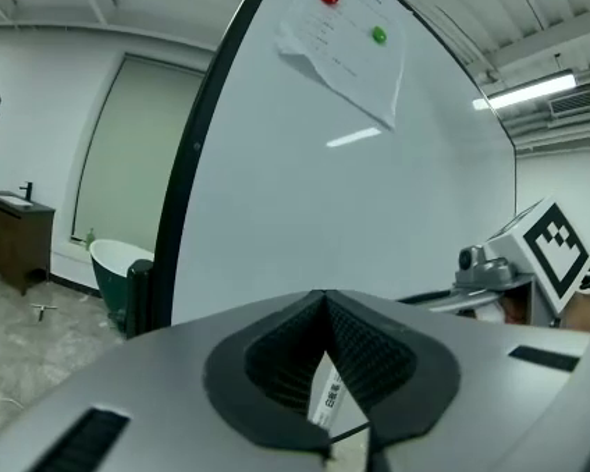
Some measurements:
The spot at pixel column 206, row 158 and the spot at pixel column 461, row 36: which of them is farther from the lens?
Answer: The spot at pixel column 461, row 36.
Give me the direct distance from the spot at pixel column 297, row 231 to the spot at pixel column 137, row 81. (in centimetres)
Answer: 283.3 cm.
Depth estimate for the spot at pixel column 223, row 29, please. (in centimetres)
Answer: 151.1 cm.
